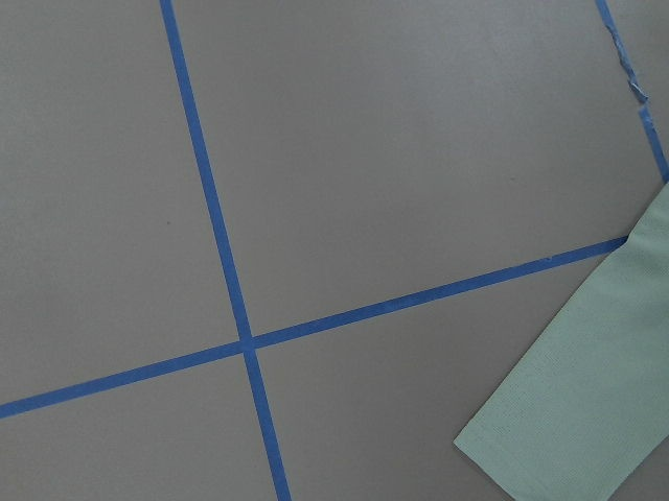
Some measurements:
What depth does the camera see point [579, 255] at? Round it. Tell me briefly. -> Roughly 17 inches.
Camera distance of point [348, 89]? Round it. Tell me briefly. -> About 17 inches.
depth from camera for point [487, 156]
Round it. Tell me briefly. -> 17 inches or so.
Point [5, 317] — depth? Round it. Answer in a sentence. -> I'd say 15 inches.
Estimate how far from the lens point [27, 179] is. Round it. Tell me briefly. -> Looks like 16 inches.
